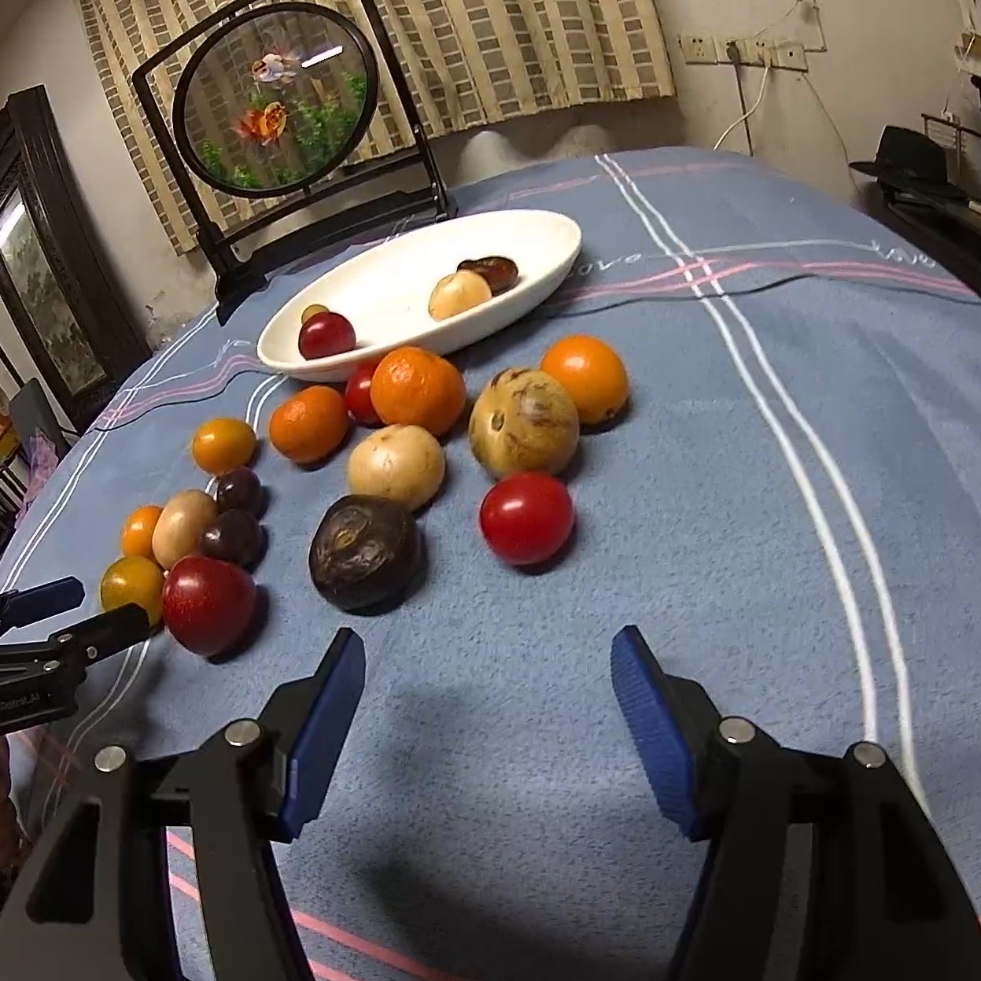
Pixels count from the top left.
From the image, the width of the red tomato is estimated at 3.1 cm.
The straight-line distance between the red tomato at column 527, row 518 and the dark wrinkled fruit at column 364, row 551 is 5.7 cm.
